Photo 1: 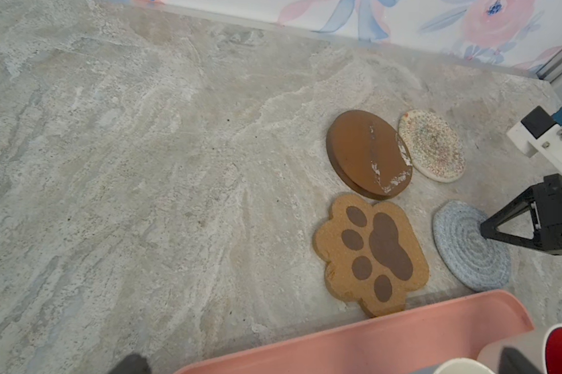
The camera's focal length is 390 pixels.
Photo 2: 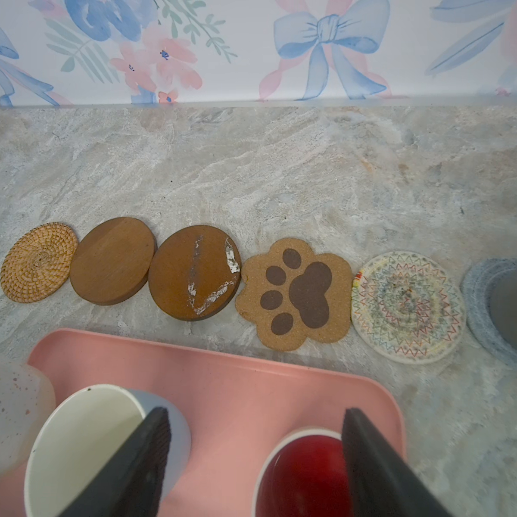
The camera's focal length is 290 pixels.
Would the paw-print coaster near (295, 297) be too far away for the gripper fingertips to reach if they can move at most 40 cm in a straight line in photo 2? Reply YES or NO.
NO
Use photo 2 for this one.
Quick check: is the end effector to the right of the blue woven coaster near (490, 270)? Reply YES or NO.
NO
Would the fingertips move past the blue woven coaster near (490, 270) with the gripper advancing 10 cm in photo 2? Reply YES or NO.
NO
